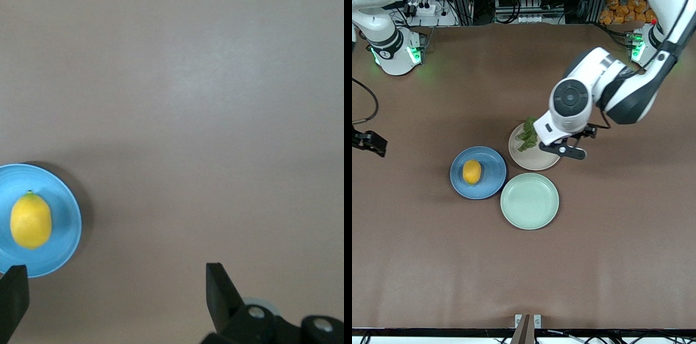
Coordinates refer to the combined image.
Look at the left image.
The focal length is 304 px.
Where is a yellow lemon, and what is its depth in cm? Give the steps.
Position in the image: (31, 220)
Opposite edges: (14, 205), (47, 239)
Apparent size = sqrt((47 - 14)^2 + (239 - 205)^2) = 47 px
Real size: about 7.4 cm
Depth = focal length * real size / apparent size = 304 * 7.4 / 47 = 47.9 cm
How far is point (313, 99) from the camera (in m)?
0.479
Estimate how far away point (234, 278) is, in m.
0.528
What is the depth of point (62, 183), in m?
0.482
